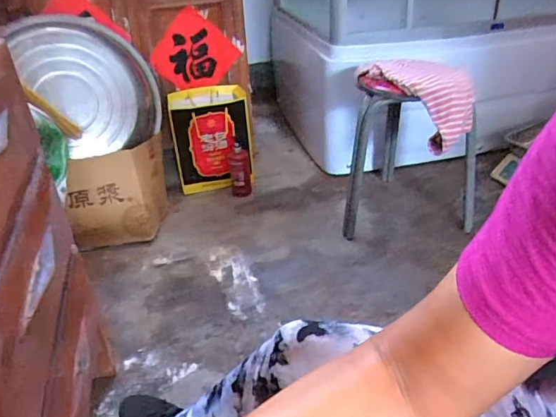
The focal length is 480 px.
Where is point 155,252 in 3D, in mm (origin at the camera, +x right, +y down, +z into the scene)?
(-346, 124, 1356)

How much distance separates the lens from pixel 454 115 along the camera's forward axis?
114.5 cm

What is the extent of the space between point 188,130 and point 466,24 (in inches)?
35.97

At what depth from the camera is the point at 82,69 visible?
1.266m

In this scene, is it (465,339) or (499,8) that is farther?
(499,8)

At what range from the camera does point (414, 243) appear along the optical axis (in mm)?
1373

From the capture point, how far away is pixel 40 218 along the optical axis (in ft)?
2.277

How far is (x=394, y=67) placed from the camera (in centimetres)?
125.3

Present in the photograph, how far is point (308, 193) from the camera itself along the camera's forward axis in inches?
63.06

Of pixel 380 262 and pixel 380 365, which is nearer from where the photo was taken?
pixel 380 365

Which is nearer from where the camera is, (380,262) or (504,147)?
(380,262)

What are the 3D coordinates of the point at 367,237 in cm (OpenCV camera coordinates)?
(26.4, 8.5, 140.9)

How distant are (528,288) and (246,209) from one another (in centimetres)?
127.7

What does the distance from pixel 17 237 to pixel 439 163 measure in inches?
54.93

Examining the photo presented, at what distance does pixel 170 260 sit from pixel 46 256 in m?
0.685

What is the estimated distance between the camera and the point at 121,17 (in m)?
1.390

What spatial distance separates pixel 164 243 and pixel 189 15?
69.1 centimetres

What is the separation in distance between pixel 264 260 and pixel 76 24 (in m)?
0.848

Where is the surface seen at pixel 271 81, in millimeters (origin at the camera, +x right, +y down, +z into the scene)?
(-29, -548, 2069)

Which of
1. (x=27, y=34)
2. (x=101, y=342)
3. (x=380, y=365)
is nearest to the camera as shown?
(x=380, y=365)

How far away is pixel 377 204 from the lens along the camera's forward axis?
153.1 cm

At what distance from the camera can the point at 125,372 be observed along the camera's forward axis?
1.023 meters

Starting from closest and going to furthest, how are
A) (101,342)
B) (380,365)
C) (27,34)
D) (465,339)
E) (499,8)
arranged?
1. (465,339)
2. (380,365)
3. (101,342)
4. (27,34)
5. (499,8)
